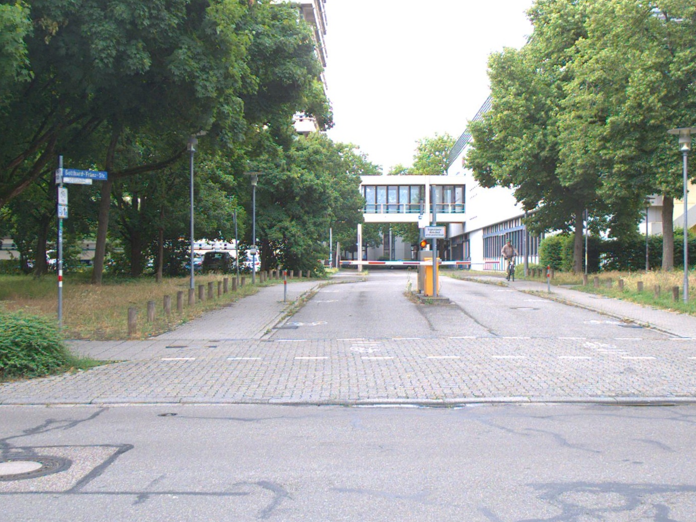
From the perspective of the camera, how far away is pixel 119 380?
10.6 meters

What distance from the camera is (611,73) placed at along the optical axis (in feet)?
96.4

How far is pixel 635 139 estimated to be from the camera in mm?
28114

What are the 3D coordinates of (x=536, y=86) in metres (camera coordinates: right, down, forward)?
(8.00, -7.04, 34.59)

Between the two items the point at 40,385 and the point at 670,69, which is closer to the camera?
the point at 40,385

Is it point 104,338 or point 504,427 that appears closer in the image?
point 504,427

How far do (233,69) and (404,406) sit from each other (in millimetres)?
9358

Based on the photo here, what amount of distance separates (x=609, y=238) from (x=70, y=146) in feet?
92.6

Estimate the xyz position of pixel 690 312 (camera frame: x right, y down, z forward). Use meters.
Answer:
(7.93, 1.15, 18.91)

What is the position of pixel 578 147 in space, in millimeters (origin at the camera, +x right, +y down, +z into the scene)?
(8242, -3865, 29181)

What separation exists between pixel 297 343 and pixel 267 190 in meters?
29.2

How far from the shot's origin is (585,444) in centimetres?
677

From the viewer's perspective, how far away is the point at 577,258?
122 ft

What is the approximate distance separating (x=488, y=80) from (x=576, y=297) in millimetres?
13020

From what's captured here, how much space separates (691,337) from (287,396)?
8.66 metres

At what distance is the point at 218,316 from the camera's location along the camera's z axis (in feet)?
62.0

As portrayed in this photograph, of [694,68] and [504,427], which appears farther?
[694,68]

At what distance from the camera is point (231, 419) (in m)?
8.16

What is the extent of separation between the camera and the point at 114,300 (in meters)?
21.4

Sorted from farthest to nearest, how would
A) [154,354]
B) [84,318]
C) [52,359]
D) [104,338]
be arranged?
1. [84,318]
2. [104,338]
3. [154,354]
4. [52,359]

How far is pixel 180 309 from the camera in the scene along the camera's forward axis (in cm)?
1936

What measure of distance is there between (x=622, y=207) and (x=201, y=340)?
2549cm

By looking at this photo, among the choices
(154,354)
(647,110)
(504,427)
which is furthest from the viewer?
(647,110)
